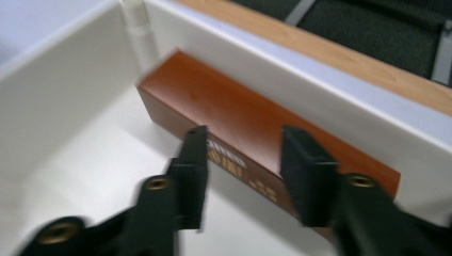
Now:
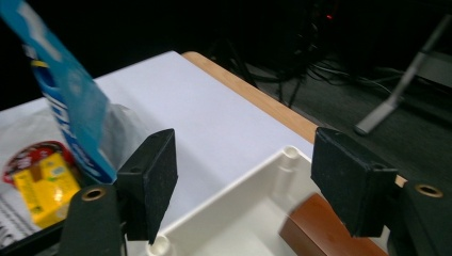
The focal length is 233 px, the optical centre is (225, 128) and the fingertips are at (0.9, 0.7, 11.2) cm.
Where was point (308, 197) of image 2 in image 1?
[167, 57]
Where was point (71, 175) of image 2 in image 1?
out of view
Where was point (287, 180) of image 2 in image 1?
[149, 50]
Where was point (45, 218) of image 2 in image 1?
out of view
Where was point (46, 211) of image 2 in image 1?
out of view
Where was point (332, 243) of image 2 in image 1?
[194, 102]
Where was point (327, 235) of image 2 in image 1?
[189, 93]
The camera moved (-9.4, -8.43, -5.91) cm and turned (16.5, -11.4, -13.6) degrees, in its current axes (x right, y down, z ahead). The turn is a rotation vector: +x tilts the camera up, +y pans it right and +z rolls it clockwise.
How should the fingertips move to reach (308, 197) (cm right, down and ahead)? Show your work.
Same point in image 1: (167, 57)
Lens distortion: small
With the camera's turn undone = (167, 57) rotated by (-16.5, 11.4, 13.6) degrees = (225, 121)
Shift in x = 225 - 308 = -83 px
Pixels from centre = 225 - 225 = 0 px
Depth = (focal length × move right - pixels from centre × move ahead) / shift = (233 × (-9.4) - 0 × (-5.91)) / (-83) = (-2190.2 - 0) / (-83) = -2190.2 / (-83) = 26.4 cm
Right of the camera ≈ 9.5 cm
Down from the camera ≈ 8.0 cm
From the fingertips = (right, down, depth) - fingertips = (9.5, 8.0, 26.4) - (0.9, 0.7, 11.2) = (8.6, 7.3, 15.2) cm
Between the fingers? no
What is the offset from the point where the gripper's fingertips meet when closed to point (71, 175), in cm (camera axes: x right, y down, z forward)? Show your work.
Same point in image 1: out of view, so can't triangulate
Depth ≈ 22.0 cm
Right of the camera ≈ -14.7 cm
Down from the camera ≈ 4.5 cm
From the fingertips = (right, down, depth) - fingertips = (-14.7, 4.5, 22.0) - (0.9, 0.7, 11.2) = (-15.6, 3.8, 10.8) cm
Between the fingers? no
